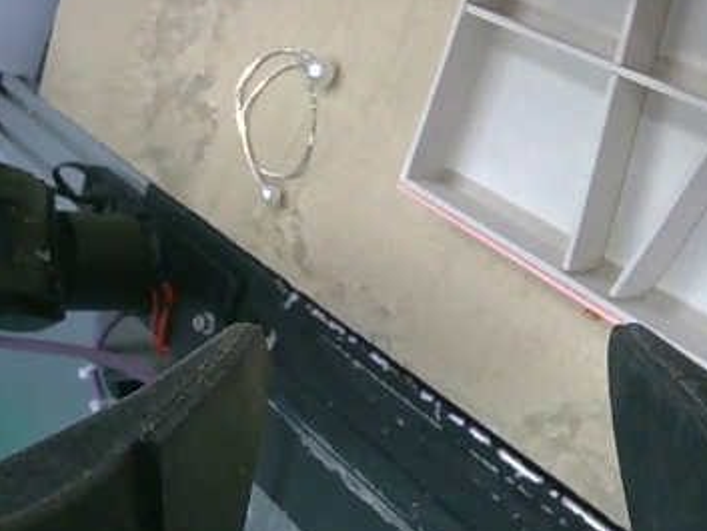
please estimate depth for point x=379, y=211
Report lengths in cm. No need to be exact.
Roughly 45 cm.
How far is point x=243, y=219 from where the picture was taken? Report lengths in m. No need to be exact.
It's 0.53 m away.
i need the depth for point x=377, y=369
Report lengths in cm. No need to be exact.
Approximately 44 cm.
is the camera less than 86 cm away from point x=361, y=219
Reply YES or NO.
YES.
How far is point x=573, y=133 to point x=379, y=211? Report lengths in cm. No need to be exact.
About 12 cm.
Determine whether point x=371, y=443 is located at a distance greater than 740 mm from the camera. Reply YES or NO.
NO.
